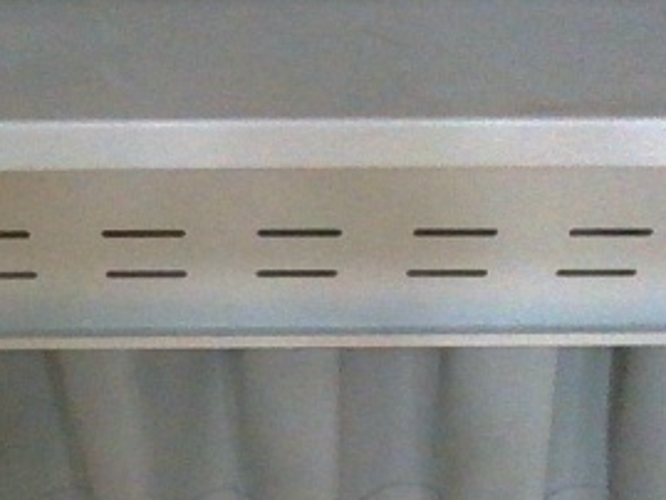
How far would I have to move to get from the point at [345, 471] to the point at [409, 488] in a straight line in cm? Estimated: 5.3 centimeters.
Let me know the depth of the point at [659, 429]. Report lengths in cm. The camera is 75.0 centimeters from the point at [659, 429].
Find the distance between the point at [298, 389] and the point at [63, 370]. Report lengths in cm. Looks like 17.9 centimeters.
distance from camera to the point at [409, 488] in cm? Approximately 79.4 centimeters.
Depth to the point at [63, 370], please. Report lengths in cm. Approximately 72.8 centimeters.
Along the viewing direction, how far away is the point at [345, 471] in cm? Around 79.3 centimeters.
